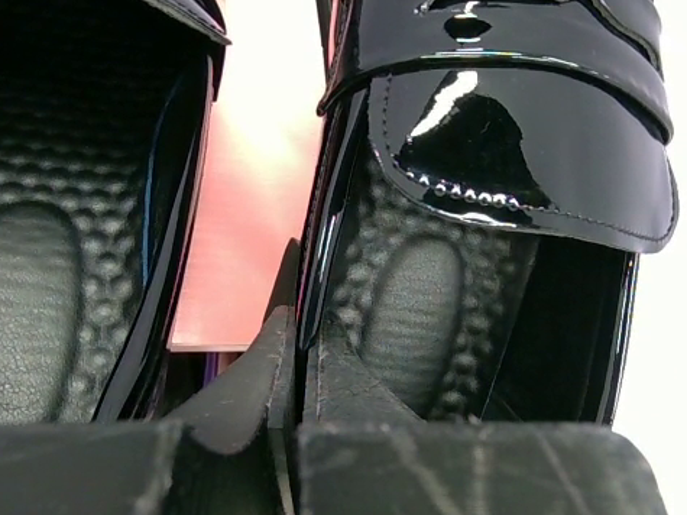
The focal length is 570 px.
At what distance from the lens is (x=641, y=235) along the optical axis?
10.6 centimetres

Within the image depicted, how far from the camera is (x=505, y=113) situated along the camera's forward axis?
10.0 cm

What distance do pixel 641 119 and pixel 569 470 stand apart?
0.099 m

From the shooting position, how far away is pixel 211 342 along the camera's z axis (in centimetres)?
19.6

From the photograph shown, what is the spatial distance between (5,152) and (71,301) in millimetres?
47

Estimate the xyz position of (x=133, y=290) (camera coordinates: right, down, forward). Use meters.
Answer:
(-0.059, 0.009, 0.156)

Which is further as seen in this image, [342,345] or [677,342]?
[677,342]

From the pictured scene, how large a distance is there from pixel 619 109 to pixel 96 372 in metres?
0.137

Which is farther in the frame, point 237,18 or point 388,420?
point 237,18

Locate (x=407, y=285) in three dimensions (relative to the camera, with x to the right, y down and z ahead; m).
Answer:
(0.016, 0.007, 0.146)

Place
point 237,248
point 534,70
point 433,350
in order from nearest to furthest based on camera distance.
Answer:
point 534,70, point 433,350, point 237,248

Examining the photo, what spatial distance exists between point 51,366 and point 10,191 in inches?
1.96

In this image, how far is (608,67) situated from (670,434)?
11.62 inches

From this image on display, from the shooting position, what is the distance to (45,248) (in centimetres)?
15.1

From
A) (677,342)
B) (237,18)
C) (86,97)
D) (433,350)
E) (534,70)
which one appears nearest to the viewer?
(534,70)

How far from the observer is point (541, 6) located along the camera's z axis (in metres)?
0.105

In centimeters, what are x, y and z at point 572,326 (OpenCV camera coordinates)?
(5.9, 1.8, 14.8)

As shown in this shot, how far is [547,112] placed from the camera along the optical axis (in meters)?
0.101

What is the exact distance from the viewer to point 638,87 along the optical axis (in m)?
0.108

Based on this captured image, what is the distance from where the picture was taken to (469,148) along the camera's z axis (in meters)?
0.098

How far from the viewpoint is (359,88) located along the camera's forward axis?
108 millimetres

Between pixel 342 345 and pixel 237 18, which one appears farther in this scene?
pixel 237 18
